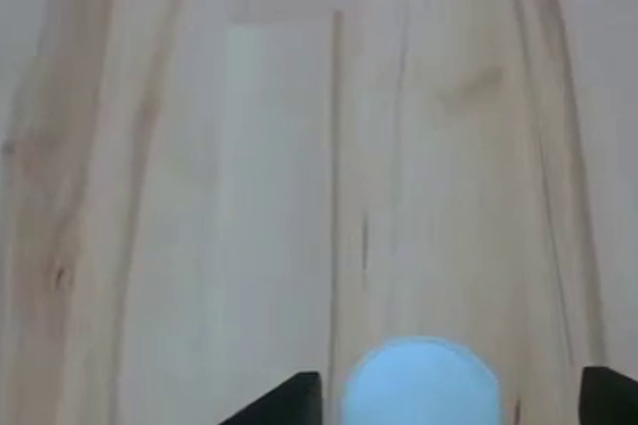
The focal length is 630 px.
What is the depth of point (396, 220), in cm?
17.8
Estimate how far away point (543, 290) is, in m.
0.166
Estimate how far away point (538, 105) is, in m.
0.185
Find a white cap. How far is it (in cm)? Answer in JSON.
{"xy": [419, 404], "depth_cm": 9.9}
